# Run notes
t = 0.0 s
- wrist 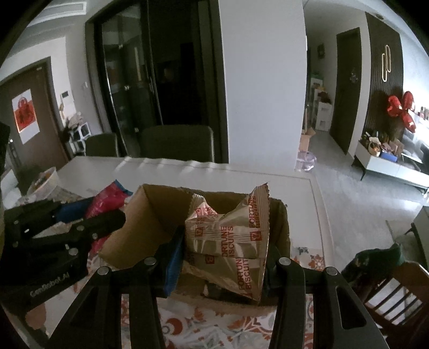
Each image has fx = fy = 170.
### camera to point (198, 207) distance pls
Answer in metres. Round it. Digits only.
0.1

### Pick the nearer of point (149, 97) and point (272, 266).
point (272, 266)

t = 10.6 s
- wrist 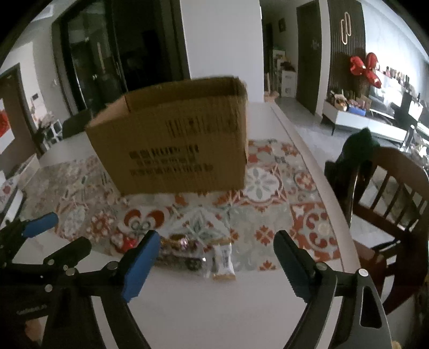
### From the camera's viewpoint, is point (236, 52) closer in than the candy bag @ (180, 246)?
No.

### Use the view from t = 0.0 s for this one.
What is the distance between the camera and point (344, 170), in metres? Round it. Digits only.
1.7

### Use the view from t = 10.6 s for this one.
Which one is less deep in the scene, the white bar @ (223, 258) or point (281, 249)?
point (281, 249)

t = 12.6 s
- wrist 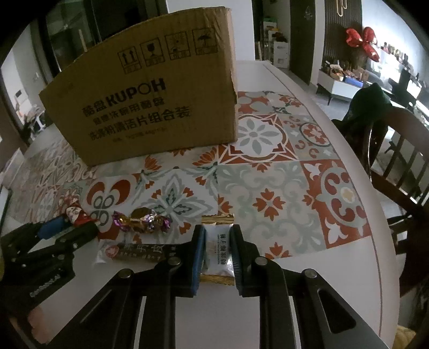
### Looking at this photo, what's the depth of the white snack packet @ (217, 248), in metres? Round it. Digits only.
0.1

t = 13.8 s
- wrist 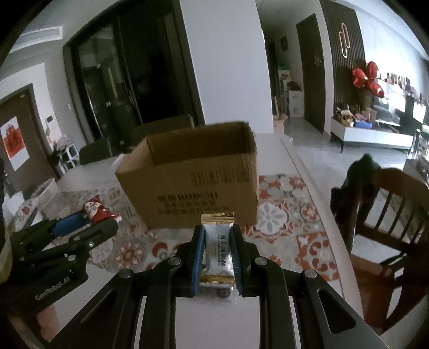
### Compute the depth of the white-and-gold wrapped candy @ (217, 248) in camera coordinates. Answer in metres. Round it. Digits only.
0.1

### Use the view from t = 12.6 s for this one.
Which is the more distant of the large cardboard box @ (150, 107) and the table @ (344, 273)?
large cardboard box

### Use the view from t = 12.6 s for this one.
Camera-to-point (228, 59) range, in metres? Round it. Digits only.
0.1

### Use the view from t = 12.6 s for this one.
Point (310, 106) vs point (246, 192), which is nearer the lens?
point (246, 192)

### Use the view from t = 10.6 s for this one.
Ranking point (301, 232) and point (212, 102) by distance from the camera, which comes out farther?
point (301, 232)

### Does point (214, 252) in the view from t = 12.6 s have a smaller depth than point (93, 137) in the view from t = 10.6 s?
Yes.

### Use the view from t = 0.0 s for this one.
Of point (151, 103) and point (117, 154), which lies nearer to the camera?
point (117, 154)

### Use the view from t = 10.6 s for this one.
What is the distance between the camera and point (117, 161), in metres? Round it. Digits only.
0.2

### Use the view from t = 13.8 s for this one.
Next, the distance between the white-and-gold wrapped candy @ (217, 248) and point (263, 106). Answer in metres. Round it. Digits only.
1.4

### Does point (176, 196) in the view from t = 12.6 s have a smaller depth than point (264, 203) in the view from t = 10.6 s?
Yes.

